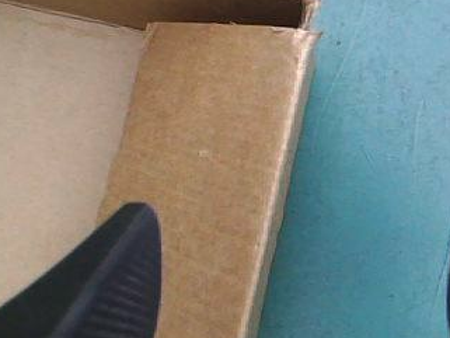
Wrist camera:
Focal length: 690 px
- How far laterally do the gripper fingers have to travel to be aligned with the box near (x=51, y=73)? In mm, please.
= left 122
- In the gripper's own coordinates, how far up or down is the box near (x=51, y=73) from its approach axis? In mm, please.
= down 48
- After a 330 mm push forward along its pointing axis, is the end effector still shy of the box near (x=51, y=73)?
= no
